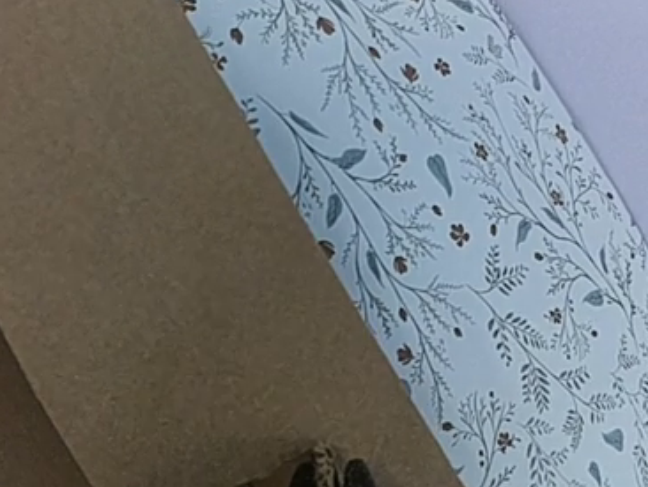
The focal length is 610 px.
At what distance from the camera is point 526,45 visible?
54.3cm

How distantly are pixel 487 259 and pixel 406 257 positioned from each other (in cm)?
7.5

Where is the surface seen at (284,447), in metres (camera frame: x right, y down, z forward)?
(-0.007, 0.034, 0.098)

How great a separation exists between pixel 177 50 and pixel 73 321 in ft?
0.18

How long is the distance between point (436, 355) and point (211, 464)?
287 mm

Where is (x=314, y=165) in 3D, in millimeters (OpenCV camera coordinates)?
(-6, -47, 359)

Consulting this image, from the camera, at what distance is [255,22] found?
1.218 ft

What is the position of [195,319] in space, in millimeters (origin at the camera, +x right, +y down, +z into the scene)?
(-21, 13, 98)

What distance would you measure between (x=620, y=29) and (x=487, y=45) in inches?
4.96

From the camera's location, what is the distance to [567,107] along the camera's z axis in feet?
1.79

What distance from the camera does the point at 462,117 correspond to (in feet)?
1.48

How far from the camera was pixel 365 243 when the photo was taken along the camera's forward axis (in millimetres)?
360

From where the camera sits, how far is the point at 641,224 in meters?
0.54

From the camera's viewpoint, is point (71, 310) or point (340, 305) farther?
point (340, 305)

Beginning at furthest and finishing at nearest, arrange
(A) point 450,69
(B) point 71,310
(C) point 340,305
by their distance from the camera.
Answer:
(A) point 450,69, (C) point 340,305, (B) point 71,310

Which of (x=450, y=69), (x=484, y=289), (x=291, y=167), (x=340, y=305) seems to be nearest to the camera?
(x=340, y=305)

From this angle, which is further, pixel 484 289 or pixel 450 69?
pixel 450 69

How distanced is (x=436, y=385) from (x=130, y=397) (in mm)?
292

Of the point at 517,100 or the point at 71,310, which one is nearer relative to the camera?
the point at 71,310

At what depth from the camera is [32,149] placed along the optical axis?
90 millimetres

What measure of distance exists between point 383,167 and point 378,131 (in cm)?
2.6

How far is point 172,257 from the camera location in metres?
0.10

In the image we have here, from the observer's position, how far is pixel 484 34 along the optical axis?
20.00 inches
